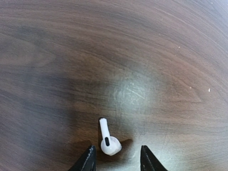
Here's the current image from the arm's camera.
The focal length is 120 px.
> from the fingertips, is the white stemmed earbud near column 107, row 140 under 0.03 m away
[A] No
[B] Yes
B
